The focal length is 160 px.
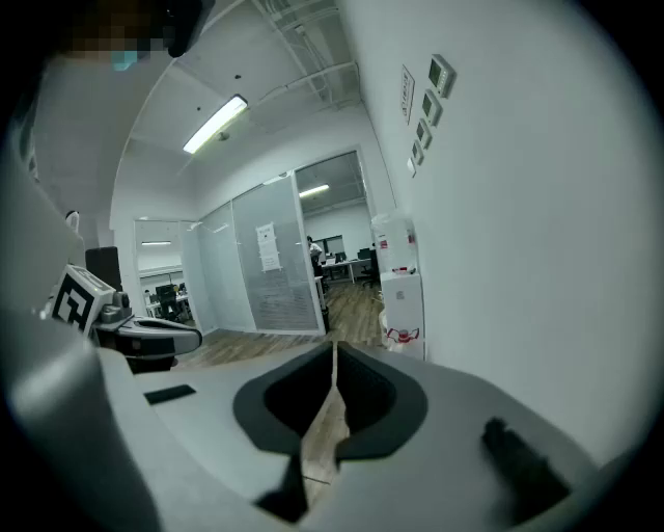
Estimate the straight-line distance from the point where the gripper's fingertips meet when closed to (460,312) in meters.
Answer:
0.603

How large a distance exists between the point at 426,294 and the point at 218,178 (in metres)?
3.825

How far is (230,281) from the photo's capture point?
8.455ft

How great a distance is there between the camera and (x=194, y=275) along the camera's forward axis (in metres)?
2.637

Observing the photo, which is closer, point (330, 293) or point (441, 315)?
point (441, 315)

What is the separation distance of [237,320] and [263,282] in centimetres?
115.8

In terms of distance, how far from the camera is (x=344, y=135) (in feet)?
5.729

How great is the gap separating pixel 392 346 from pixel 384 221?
2.796ft

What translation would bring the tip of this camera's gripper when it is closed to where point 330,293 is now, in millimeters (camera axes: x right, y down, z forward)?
(-146, 790, 4515)

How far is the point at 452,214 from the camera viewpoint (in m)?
0.436

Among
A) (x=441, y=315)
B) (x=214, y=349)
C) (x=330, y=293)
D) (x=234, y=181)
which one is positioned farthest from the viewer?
(x=330, y=293)

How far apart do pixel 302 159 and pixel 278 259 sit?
1485mm

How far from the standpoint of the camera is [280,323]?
7.758 ft

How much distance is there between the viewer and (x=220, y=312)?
2803 mm

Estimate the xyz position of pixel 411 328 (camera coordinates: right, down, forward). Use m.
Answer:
(0.575, 0.482, 1.073)

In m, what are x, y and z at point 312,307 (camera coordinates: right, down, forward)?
(-0.323, 0.592, 2.164)

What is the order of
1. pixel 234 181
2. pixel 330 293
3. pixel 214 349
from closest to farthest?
pixel 214 349 < pixel 234 181 < pixel 330 293

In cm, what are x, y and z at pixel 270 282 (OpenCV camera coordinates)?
(-101.2, 26.0, 231.1)

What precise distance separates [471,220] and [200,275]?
4.130 meters

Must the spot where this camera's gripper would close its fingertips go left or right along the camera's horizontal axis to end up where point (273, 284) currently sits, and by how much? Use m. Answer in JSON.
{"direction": "left", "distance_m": 0.949}

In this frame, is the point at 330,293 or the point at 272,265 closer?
the point at 272,265

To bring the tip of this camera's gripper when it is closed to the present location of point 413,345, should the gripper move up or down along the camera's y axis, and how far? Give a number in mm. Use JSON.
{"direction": "down", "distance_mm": 459}

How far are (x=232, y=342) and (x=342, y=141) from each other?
3504mm

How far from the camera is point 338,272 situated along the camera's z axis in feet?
17.081

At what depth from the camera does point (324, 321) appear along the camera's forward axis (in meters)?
2.225

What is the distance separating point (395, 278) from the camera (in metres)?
1.067

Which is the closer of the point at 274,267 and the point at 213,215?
the point at 274,267
